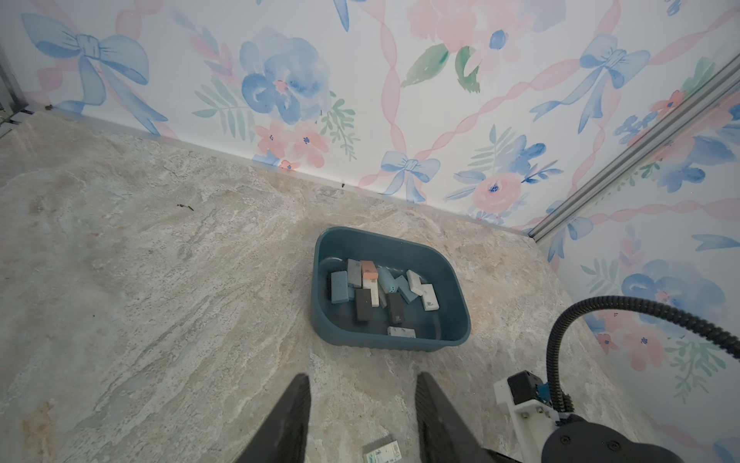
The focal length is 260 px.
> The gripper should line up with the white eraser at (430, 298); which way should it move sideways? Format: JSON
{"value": "right"}
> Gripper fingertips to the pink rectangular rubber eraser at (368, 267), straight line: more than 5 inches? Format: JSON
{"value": true}
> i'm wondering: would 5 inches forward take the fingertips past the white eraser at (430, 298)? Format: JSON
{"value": false}
